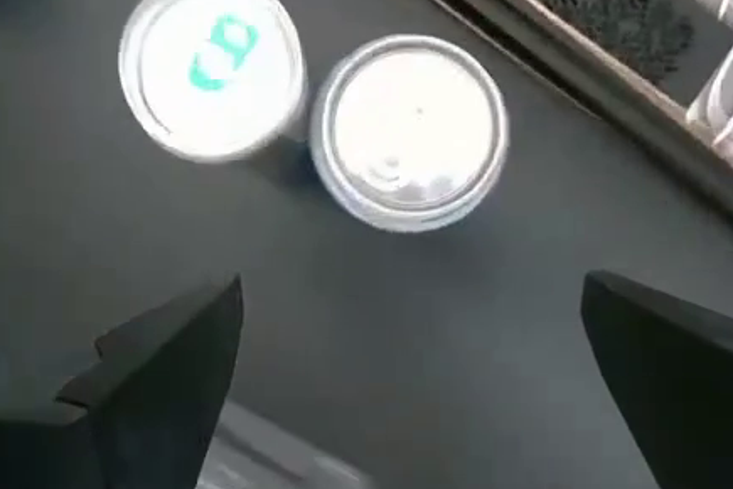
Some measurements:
> If the blue-tabbed can at (211, 68) and the plain silver can at (408, 132) were packed into a tray keeping their left-to-right order from the photo, which end would the plain silver can at (408, 132) go in, right or left?
right
> To push the plain silver can at (408, 132) toward the blue-tabbed can at (211, 68), which side of the plain silver can at (408, 132) does my hand go on, right or left, from the camera's view?
right
